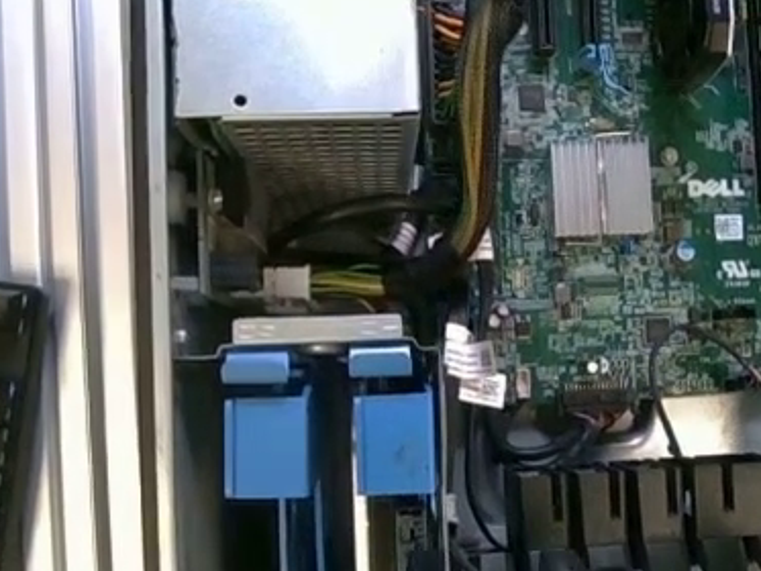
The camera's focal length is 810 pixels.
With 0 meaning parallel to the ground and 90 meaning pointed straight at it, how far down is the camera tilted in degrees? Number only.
84

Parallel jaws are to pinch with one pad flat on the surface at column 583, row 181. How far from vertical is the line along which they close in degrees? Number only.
6

